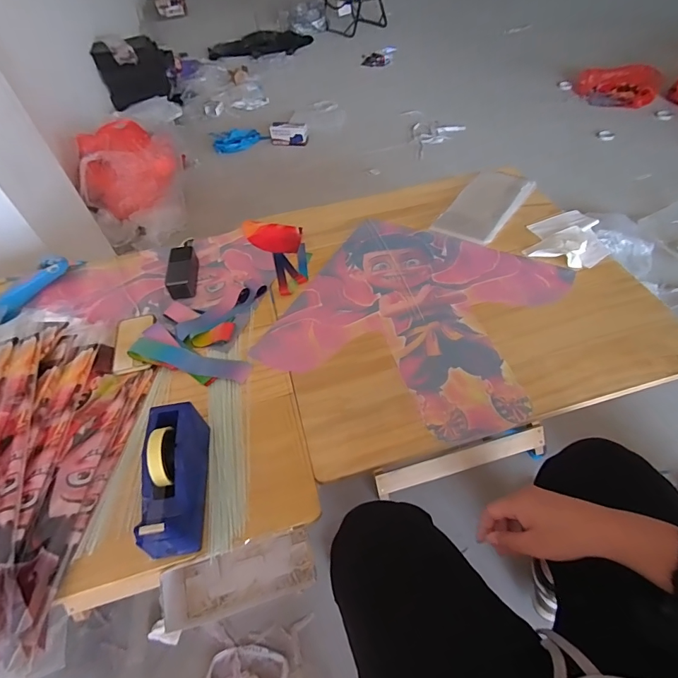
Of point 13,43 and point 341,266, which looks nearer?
point 341,266

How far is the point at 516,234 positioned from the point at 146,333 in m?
0.87

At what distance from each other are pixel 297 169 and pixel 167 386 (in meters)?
1.75

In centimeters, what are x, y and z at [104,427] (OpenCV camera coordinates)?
(-40.5, 15.3, 72.4)

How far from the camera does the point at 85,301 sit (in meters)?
0.91

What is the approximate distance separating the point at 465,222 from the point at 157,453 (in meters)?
0.83

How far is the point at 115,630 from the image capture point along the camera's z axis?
0.97m

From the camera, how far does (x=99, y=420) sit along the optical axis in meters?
0.73

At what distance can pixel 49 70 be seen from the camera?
2184 millimetres

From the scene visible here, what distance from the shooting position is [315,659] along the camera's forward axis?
3.001ft

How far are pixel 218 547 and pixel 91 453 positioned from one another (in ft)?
0.90

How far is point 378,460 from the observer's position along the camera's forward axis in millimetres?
684

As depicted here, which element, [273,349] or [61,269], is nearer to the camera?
[273,349]

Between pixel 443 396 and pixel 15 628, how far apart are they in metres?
0.68

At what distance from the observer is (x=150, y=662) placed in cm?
93.9

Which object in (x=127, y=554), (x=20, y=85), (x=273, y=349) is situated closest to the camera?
(x=127, y=554)

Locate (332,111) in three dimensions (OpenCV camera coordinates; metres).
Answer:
(-0.035, -1.322, 2.404)

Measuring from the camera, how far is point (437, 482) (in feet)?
3.48

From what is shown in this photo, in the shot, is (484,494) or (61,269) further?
(484,494)

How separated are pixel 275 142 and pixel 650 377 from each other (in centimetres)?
219.4

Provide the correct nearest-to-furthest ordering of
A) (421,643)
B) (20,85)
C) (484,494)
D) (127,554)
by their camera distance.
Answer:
(421,643) < (127,554) < (484,494) < (20,85)

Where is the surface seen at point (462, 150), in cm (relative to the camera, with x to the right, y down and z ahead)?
(62.7, -95.4, 208.1)

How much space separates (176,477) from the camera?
58.8 centimetres
